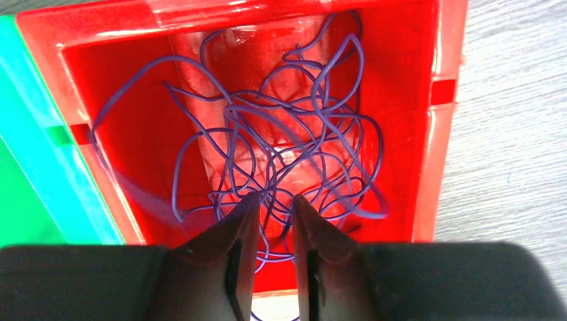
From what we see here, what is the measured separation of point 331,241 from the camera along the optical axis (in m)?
0.08

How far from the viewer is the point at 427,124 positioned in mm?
89

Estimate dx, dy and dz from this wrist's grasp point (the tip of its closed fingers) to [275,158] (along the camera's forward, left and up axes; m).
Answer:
(0.028, 0.000, 0.021)

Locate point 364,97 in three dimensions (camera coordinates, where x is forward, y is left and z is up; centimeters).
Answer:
(14.6, -4.3, 3.4)

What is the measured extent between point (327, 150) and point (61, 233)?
20.2 cm

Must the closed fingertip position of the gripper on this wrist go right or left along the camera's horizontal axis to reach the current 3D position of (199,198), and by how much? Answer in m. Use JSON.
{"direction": "left", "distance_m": 0.043}

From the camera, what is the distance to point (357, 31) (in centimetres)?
14.3

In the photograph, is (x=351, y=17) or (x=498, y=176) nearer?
(x=351, y=17)

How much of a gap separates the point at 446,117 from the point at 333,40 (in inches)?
3.12

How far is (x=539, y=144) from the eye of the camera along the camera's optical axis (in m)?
0.17

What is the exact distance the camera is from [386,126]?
120 millimetres

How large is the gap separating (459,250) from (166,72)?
141 mm

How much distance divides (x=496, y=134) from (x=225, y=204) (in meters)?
0.17

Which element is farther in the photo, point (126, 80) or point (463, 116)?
point (463, 116)

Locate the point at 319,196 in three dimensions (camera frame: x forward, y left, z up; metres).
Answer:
(0.189, -0.026, -0.021)

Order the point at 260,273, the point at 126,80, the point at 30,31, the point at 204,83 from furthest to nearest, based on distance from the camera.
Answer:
the point at 260,273 → the point at 204,83 → the point at 126,80 → the point at 30,31

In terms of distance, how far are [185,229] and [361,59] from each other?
0.398 feet

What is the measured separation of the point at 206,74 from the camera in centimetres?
15.4

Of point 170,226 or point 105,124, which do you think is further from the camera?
point 170,226

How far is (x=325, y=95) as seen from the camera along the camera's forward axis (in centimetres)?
15.8

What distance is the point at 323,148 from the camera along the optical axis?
0.17 metres

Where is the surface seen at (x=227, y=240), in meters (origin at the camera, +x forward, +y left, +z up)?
(0.085, 0.015, -0.023)

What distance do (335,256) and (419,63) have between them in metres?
0.06

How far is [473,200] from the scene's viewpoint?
19.4cm

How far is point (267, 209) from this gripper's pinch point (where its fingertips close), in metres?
0.04

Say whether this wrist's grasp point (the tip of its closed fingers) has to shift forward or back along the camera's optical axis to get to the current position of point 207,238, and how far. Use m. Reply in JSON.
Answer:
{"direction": "back", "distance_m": 0.062}

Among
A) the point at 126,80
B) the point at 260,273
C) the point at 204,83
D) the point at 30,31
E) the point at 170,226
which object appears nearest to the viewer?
the point at 30,31
